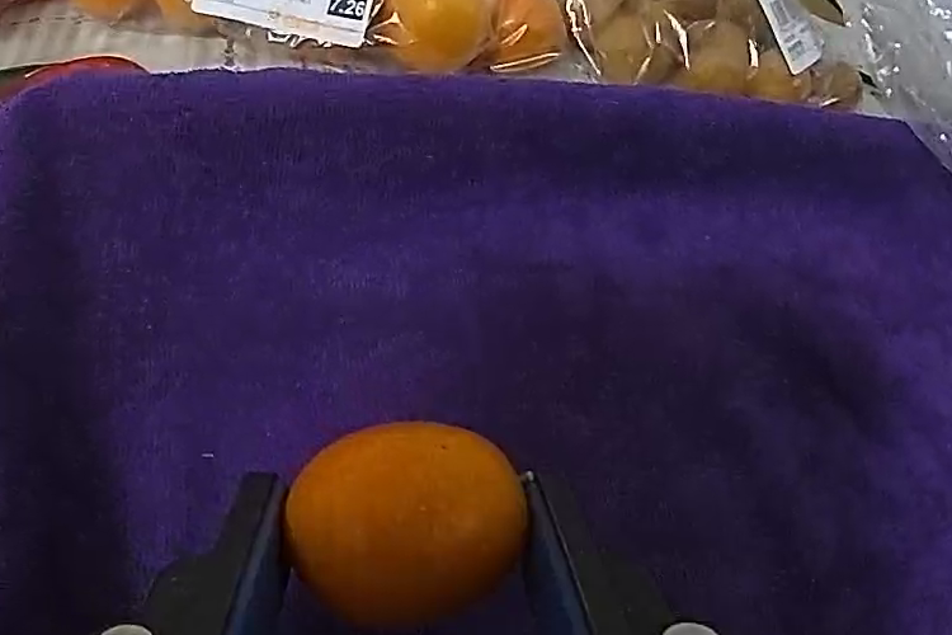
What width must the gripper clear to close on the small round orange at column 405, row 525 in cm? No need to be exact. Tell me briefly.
Around 3 centimetres, I'd say.
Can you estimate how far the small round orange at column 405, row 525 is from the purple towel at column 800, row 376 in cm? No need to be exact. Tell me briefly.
Somewhere around 12 centimetres.
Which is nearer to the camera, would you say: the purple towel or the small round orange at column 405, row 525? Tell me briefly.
The small round orange.
